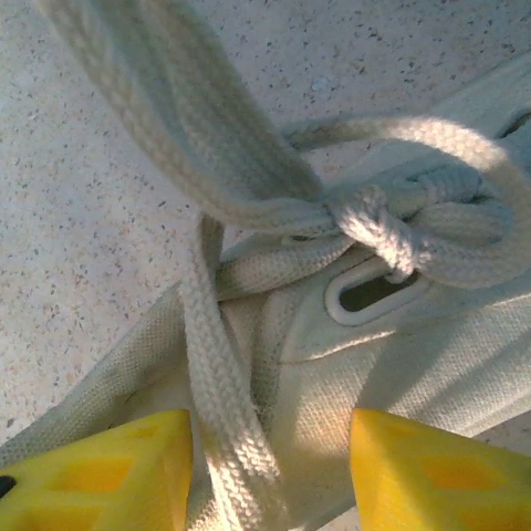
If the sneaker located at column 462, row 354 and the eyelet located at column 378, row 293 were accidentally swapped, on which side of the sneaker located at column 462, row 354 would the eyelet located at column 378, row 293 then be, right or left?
right
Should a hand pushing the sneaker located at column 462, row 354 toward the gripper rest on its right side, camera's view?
yes
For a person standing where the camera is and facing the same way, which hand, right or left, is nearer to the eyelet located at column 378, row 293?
right
